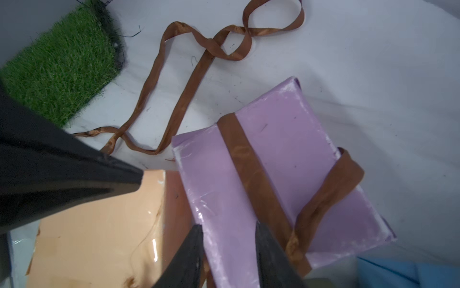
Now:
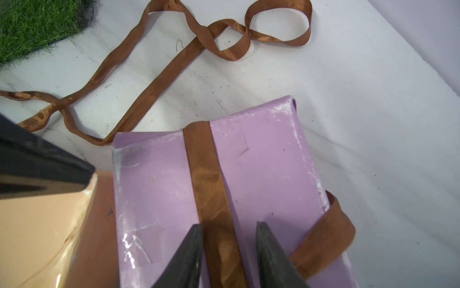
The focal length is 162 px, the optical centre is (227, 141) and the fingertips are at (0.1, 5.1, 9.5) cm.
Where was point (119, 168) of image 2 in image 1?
[180, 159]
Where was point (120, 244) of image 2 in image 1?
[192, 208]
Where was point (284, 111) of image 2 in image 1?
[289, 89]
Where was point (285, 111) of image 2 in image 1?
[290, 89]
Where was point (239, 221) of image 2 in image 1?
[270, 177]
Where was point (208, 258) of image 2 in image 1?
[254, 204]
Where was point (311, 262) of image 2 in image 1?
[330, 197]
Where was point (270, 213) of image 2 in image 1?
[294, 166]
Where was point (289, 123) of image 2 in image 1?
[295, 97]
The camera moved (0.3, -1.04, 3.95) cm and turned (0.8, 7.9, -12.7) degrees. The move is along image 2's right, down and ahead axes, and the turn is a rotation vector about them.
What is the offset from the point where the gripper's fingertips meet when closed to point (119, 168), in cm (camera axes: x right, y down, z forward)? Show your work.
In image 1: (180, 159)
Lens distortion: small
With the camera's turn undone = (180, 159) rotated by (-0.8, -7.9, 12.7) degrees = (151, 148)
Disparity in x = 151 - 119 = 32 px
Pixels from centre = 151 - 227 = -76 px
Depth = (focal length · move right - pixels from centre · move ahead) / disparity = (162 · 0.3 - (-76) · 3.95) / 32 = (48.6 - (-300.2)) / 32 = 348.8 / 32 = 10.9 cm
Right of the camera = (x - centre x) · depth / focal length = (119 - 227) · 10.9 / 162 = -7.3 cm
Down from the camera = (y - centre y) · depth / focal length = (168 - 141) · 10.9 / 162 = 1.8 cm
From the fingertips = (right, down, depth) - fingertips = (-7.3, 1.8, 10.9) - (0.1, 5.1, 9.5) = (-7.4, -3.3, 1.4) cm
Between the fingers? no
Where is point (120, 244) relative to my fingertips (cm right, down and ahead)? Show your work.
In image 1: (192, 208)
Lens distortion: small
With the camera's turn undone = (192, 208) rotated by (-0.8, -7.9, 12.7) degrees = (152, 201)
Disparity in y = 201 - 244 = -43 px
Pixels from centre = 201 - 141 = 60 px
Depth = (focal length · move down - pixels from centre · move ahead) / disparity = (162 · (-1.04) - 60 · 3.95) / (-43) = (-168.48 - 237) / (-43) = -405.48 / (-43) = 9.4 cm
Right of the camera ≈ -6.3 cm
Down from the camera ≈ 5.6 cm
From the fingertips = (right, down, depth) - fingertips = (-6.3, 5.6, 9.4) - (0.1, 5.1, 9.5) = (-6.4, 0.5, -0.1) cm
Between the fingers? no
